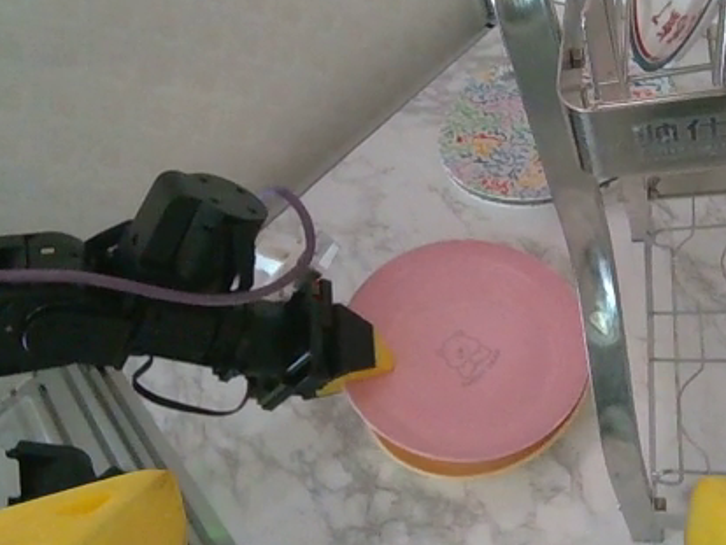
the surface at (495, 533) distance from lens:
503 mm
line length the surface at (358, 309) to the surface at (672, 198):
285 mm
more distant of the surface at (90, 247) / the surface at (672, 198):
the surface at (672, 198)
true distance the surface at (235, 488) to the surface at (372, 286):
214 mm
